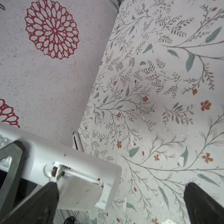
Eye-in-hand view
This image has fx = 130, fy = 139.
Figure out whether the loose cover @ (79, 192) lies left or right of the hand.
A) right
B) left
Answer: B)
If the hand keeps moving straight where it points, how far until the fingertips are level with the loose cover @ (79, 192)?
A) 29 mm
B) 47 mm
Answer: A)
Where is the loose cover @ (79, 192) vertically relative to where my hand is pointing, in the wrist camera image?
A) down 44 mm
B) up 44 mm
Answer: A)
